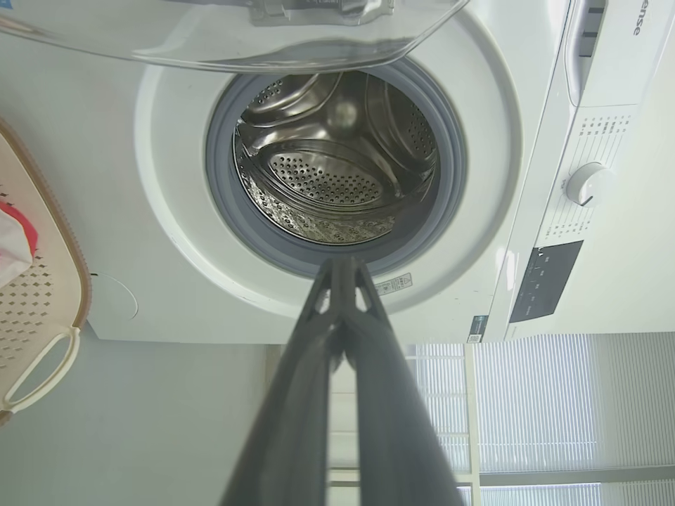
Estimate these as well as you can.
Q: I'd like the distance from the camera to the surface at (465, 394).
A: roughly 1.960 m
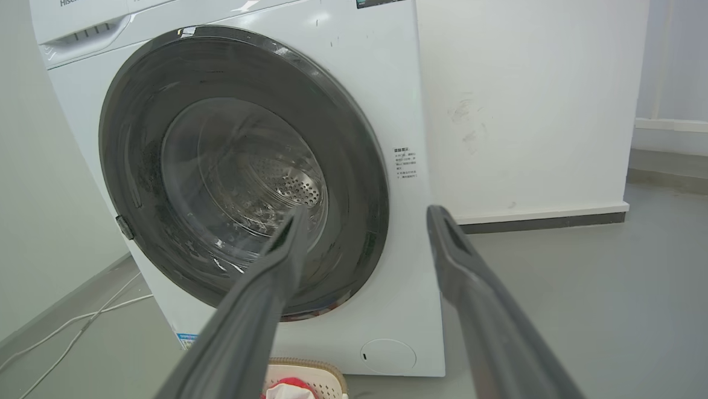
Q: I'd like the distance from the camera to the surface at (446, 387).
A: roughly 0.615 m
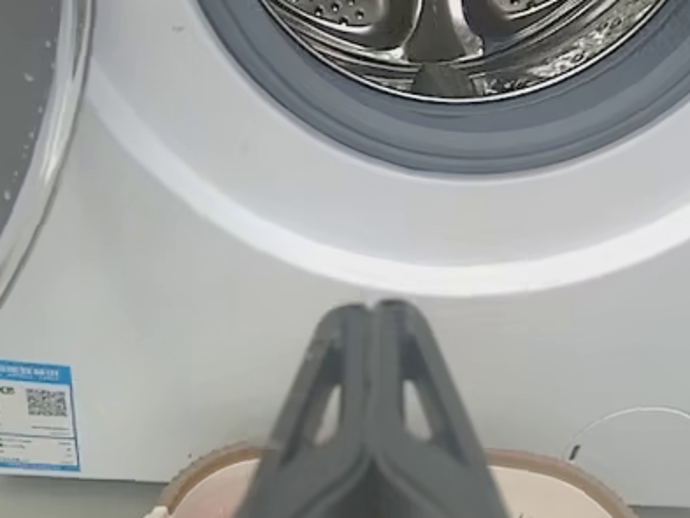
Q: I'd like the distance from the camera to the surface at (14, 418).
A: roughly 0.630 m
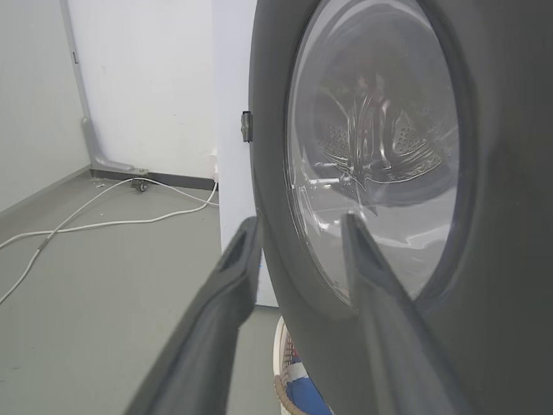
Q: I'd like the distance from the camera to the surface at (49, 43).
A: roughly 1.016 m
